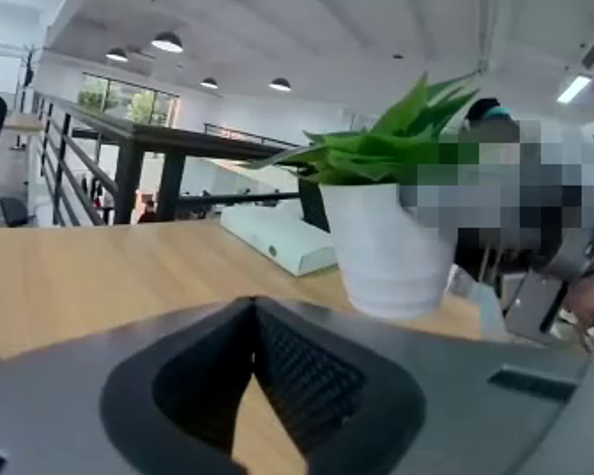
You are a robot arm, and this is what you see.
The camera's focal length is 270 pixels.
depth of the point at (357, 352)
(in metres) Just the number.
0.077
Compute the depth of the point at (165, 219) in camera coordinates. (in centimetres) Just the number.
80.7
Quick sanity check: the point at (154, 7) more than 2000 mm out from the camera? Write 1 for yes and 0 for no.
1
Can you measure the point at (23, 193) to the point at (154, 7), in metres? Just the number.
4.553
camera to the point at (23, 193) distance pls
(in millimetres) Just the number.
1846
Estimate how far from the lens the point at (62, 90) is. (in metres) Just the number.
4.065
